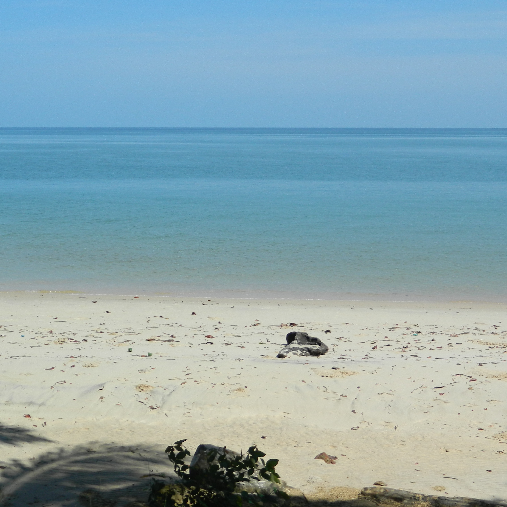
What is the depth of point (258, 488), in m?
5.13
